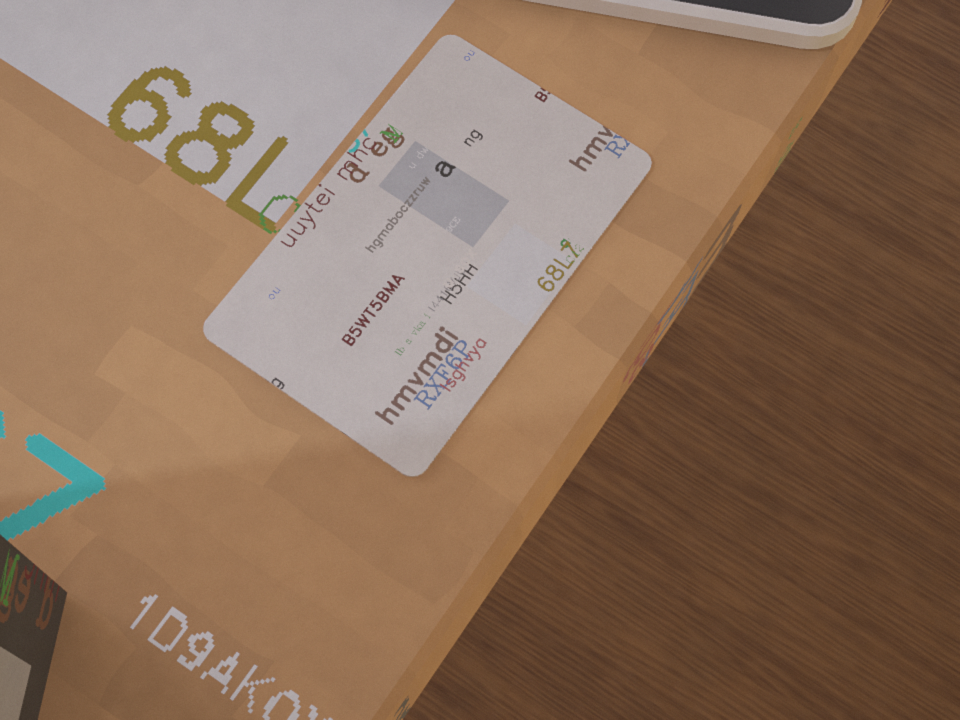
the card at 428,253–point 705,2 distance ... 0.08 metres
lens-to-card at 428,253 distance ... 0.31 metres
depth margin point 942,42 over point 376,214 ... 0.81 metres
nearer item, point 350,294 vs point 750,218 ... point 350,294
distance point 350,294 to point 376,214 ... 0.02 metres
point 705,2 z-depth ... 0.32 metres
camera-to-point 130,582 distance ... 0.29 metres
